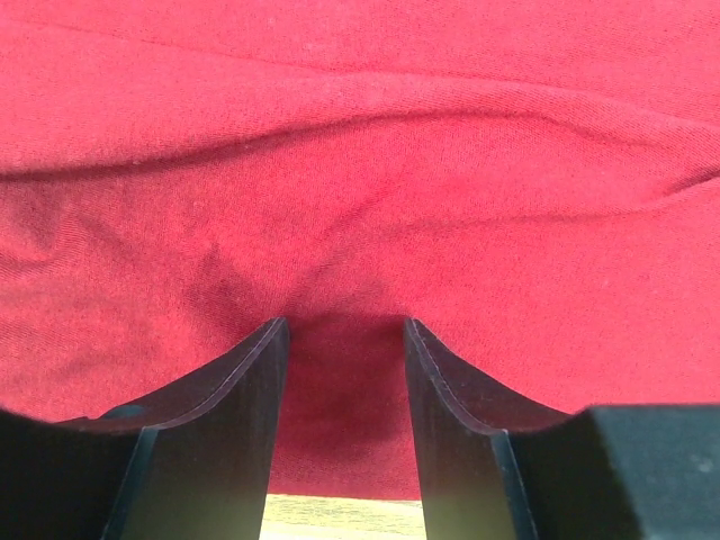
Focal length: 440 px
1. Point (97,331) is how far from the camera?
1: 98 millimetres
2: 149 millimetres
2
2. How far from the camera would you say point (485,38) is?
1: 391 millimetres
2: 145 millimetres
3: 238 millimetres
2
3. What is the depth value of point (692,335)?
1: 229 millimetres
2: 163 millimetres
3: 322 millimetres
2
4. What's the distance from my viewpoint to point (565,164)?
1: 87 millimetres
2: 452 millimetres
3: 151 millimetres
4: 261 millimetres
3
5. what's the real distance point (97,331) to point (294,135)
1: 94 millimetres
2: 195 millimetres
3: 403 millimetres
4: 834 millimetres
1
